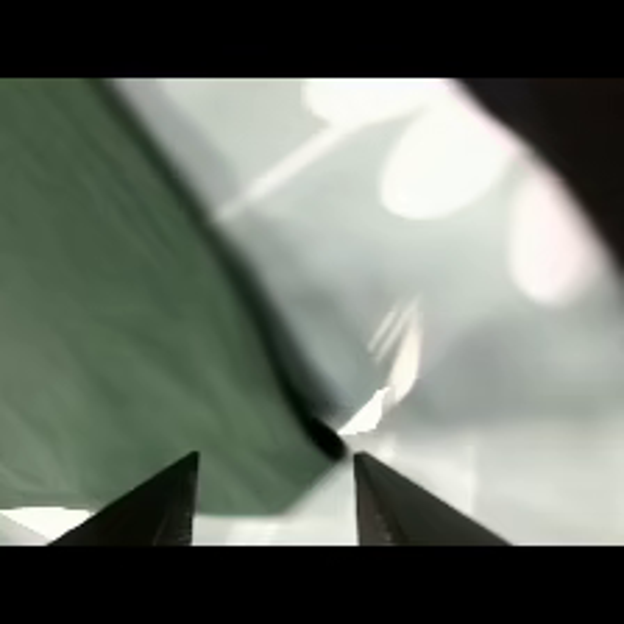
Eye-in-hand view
- camera proximity pixel [447, 185] vs pixel [566, 508]: pixel [447, 185]
- depth to pixel [611, 416]: 144 millimetres
- pixel [399, 513] camera distance: 152 millimetres
- pixel [76, 243] z-depth: 192 millimetres
